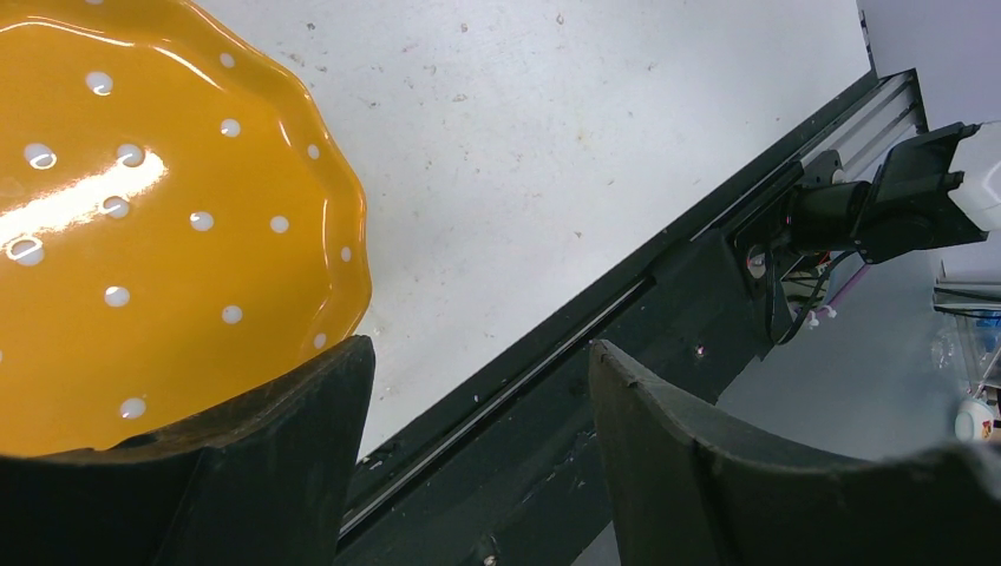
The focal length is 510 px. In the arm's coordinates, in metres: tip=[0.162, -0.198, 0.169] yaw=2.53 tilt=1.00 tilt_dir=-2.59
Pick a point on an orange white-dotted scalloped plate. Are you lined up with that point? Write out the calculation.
Orange white-dotted scalloped plate: at (185, 283)
Where the gripper would land if lowered straight down: (341, 317)
Offset right in the picture ≈ -0.075 m
Offset up in the picture ≈ 0.018 m
Picture right, in the arm's axes = (cos(yaw), sin(yaw)) = (cos(2.53), sin(2.53)) = (-0.819, 0.574)
Picture up, in the arm's axes = (-sin(yaw), cos(yaw)) = (-0.574, -0.819)
Move = offset right · picture right + offset up · picture up = -0.075 · (-0.819, 0.574) + 0.018 · (-0.574, -0.819) = (0.051, -0.058) m
Goal = tip + move = (0.162, -0.198) + (0.051, -0.058) = (0.213, -0.256) m
Length of the move = √(0.051² + (-0.058)²) = 0.077 m
Lined up (within 0.02 m)? 0.077 ≥ 0.02, so no
